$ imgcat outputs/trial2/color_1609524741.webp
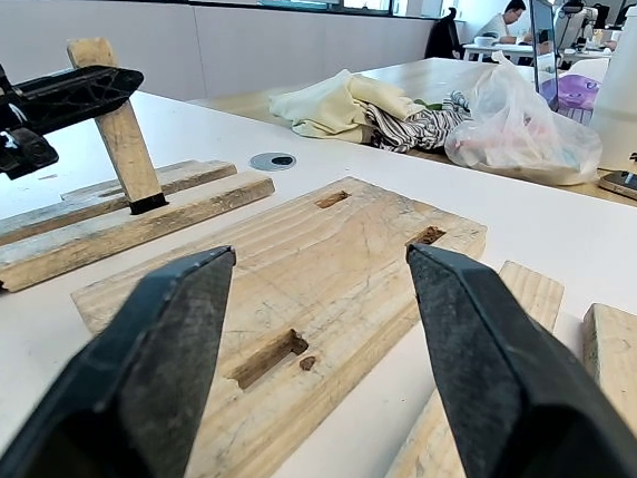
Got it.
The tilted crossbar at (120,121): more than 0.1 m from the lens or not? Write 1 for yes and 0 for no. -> 1
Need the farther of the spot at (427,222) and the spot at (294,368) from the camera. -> spot at (427,222)
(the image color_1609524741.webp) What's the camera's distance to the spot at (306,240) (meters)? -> 0.222
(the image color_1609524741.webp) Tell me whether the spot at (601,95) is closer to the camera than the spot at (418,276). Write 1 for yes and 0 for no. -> 0
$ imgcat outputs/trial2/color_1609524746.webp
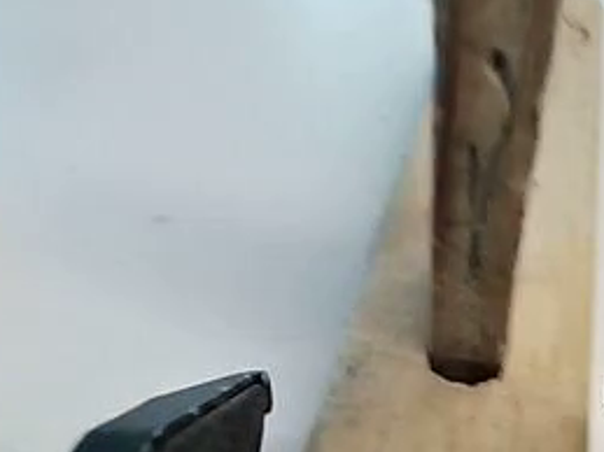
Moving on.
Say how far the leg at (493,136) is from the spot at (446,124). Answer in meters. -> 0.005
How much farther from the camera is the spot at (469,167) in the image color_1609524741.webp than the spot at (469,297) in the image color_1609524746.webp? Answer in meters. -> 0.363
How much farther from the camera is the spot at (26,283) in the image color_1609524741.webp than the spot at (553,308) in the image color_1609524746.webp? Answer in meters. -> 0.108
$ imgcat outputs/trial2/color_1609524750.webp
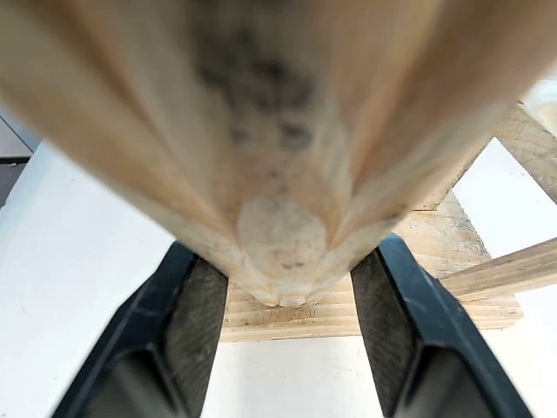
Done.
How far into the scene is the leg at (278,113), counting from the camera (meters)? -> 0.039
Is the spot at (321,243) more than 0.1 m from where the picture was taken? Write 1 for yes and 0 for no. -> 0
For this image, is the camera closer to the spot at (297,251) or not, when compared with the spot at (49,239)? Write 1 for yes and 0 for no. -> 1
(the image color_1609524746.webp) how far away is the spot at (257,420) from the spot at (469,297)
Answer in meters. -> 0.033
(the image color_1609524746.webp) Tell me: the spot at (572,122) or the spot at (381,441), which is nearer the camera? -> spot at (381,441)
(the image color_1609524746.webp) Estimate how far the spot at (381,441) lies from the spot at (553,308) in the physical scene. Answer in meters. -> 0.037
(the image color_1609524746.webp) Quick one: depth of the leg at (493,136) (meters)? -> 0.078
